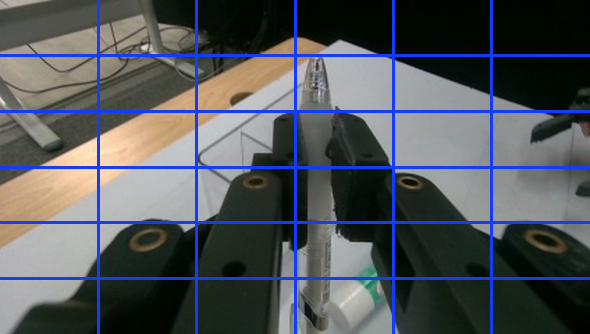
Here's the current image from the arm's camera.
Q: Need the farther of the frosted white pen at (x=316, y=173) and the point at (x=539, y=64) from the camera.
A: point at (x=539, y=64)
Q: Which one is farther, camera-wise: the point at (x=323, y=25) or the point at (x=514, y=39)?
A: point at (x=323, y=25)
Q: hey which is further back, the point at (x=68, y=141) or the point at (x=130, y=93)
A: point at (x=130, y=93)
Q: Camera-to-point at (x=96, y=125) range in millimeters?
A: 1295
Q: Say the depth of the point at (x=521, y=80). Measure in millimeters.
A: 919
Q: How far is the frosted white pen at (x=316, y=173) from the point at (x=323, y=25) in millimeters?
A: 1312
